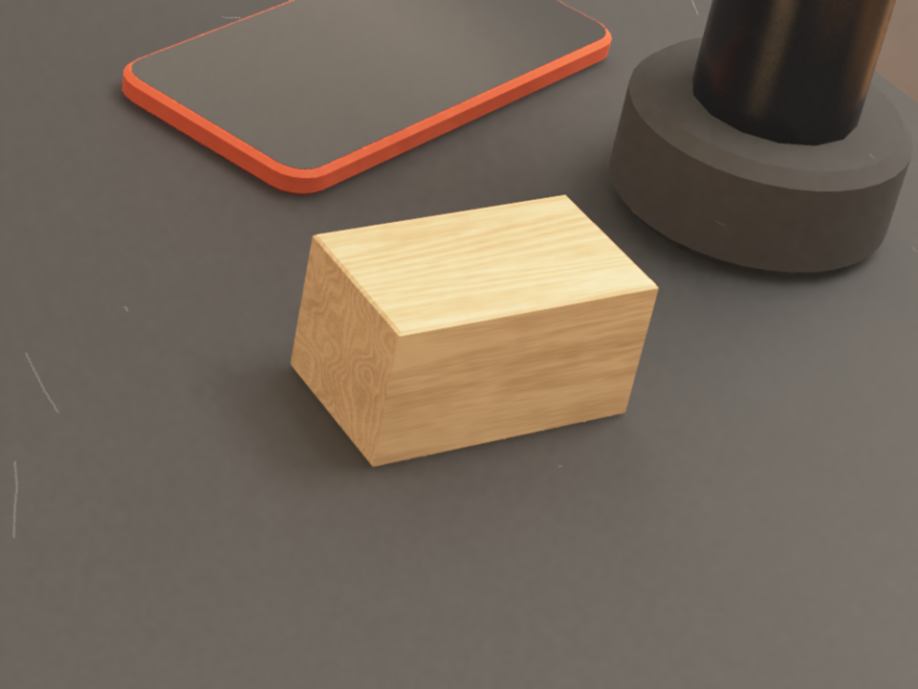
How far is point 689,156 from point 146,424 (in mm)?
182

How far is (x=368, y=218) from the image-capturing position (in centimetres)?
70.4

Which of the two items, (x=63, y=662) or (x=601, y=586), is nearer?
(x=63, y=662)

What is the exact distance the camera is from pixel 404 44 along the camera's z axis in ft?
2.54

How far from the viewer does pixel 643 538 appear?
607 mm

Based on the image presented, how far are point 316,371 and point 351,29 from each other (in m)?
0.18

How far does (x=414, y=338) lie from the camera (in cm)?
59.1

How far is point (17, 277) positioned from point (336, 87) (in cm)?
13.5

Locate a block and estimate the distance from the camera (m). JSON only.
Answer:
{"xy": [469, 327], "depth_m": 0.599}

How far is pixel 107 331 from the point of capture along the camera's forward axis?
2.091 ft

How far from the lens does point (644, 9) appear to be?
84.3 centimetres

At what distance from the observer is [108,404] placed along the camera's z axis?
613mm

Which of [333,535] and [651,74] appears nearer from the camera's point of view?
[333,535]

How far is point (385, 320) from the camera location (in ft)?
1.95

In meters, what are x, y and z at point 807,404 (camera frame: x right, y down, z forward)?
(0.092, 0.016, 0.667)

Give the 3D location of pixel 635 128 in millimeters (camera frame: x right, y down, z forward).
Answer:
(50, -61, 719)

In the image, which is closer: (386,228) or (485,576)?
(485,576)

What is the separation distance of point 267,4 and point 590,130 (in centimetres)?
11.3
